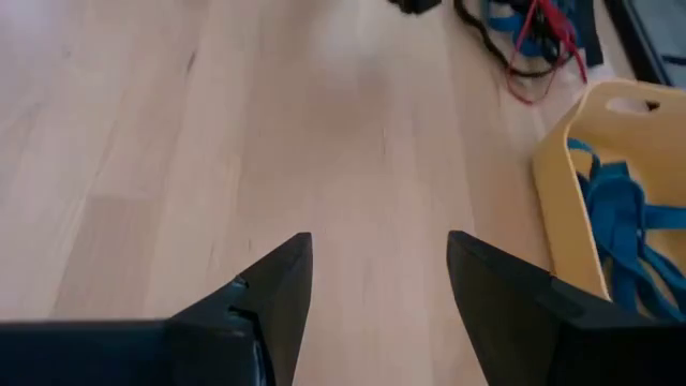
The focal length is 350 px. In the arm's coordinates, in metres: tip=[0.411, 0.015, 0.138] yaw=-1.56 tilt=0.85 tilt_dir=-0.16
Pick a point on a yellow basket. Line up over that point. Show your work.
Yellow basket: at (639, 138)
Spot straight below the gripper: (316, 313)
Offset right in the picture ~ 0.282 m
Offset up in the picture ~ 0.153 m
Picture right, in the arm's axes = (cos(yaw), sin(yaw)) = (cos(-1.56), sin(-1.56)) = (0.011, -1.000)
Picture up, in the arm's axes = (-sin(yaw), cos(yaw)) = (1.000, 0.011)
Move = offset right * picture right + offset up * picture up = 0.282 * (0.011, -1.000) + 0.153 * (1.000, 0.011) = (0.156, -0.280) m
New position = tip + move = (0.411, 0.015) + (0.156, -0.280) = (0.567, -0.265) m
Distance to move = sqrt(0.156**2 + (-0.280)**2) = 0.321 m
Lined up before the move (within 0.02 m)? 0.321 >= 0.02, so no
